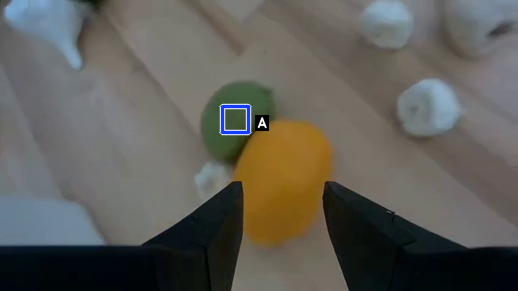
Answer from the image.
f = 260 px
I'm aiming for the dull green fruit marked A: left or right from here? left
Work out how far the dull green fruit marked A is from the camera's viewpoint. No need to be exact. 173 millimeters
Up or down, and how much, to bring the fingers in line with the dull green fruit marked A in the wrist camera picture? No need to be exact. 12 millimeters up
